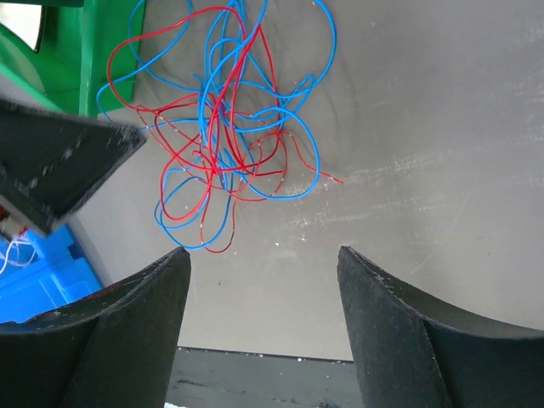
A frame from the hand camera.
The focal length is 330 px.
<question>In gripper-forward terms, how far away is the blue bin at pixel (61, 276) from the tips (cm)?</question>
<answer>14.8 cm</answer>
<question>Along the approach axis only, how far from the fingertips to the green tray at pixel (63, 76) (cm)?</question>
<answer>24.5 cm</answer>
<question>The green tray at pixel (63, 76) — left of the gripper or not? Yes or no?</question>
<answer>yes</answer>
